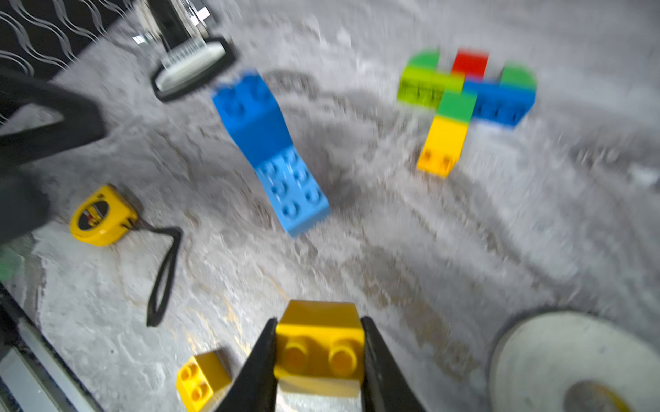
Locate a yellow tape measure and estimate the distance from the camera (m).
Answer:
(101, 217), 0.251 m

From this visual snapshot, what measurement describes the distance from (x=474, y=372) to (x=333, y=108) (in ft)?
0.924

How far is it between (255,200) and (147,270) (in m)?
0.133

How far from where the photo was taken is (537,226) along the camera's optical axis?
0.209 metres

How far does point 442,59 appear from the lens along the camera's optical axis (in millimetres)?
301

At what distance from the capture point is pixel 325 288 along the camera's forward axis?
21.5cm

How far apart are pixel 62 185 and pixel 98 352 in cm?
22.7

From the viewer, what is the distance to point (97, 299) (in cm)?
24.3

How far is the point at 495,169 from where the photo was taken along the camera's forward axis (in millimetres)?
235

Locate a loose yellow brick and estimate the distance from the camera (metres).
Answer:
(202,379), 0.177 metres

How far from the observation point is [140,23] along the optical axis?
0.448 m

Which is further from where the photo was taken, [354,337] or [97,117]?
[97,117]

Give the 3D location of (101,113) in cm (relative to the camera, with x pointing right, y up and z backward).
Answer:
(-9.5, 3.6, -10.1)

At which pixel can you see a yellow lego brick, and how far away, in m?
(320, 342), 0.081 m

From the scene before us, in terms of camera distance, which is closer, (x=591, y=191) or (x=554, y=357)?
(x=554, y=357)

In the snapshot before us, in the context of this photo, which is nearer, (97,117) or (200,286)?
(97,117)

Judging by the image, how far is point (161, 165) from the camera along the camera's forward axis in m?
0.302

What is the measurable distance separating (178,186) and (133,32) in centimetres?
37.2

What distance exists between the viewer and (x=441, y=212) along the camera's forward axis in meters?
0.227

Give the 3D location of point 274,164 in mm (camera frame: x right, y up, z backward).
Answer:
(-31, 24, -157)
